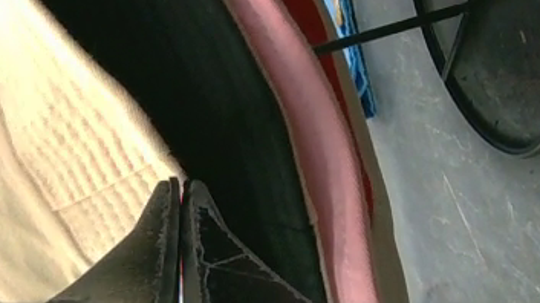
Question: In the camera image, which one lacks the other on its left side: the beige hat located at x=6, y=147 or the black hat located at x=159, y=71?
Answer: the beige hat

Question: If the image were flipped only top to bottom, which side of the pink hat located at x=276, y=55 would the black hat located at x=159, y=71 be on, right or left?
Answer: left

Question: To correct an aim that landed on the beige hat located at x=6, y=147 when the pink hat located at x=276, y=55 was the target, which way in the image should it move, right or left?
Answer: right

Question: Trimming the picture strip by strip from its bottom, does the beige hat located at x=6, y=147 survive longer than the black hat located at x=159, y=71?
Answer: no

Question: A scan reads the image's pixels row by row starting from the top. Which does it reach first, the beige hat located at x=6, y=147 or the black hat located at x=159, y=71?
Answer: the black hat

